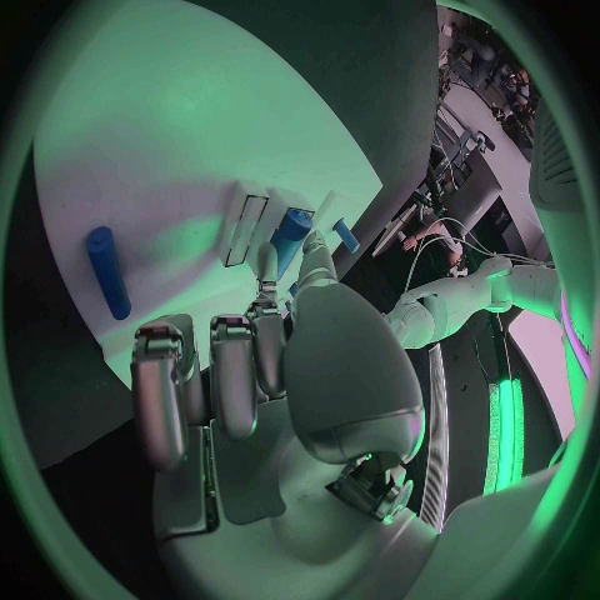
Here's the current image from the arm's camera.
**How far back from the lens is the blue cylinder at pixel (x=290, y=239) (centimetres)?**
12.9cm

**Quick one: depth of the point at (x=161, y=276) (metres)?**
0.097m

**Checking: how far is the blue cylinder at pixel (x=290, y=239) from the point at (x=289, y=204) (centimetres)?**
2.2cm

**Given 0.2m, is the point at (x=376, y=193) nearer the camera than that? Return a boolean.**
false

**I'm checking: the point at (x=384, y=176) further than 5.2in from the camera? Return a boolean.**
true

